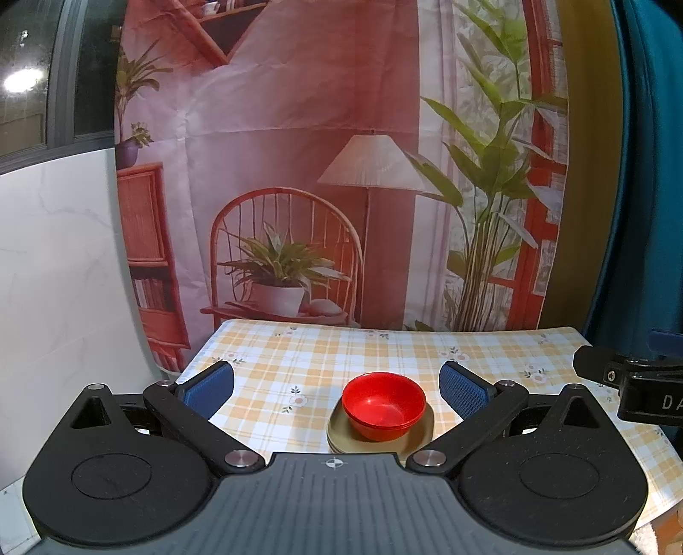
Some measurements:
Give me the depth of the spot at pixel [404, 191]. Report lengths in mm. Return JSON. -> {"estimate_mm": 638}
How much extra depth does the spot at pixel [100, 242] have over the spot at pixel [276, 343] in mm? Return JSON. -> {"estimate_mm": 159}
The spot at pixel [258, 147] or the spot at pixel [171, 306]: which one is farther away from the camera? Return JSON. -> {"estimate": "spot at pixel [171, 306]"}
So how far away from us is the spot at pixel [385, 74] in this picture in mm? Return JSON. -> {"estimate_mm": 540}
How far does the spot at pixel [420, 353] lie from the point of view of this shot in mm? Return JSON. -> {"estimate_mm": 605}
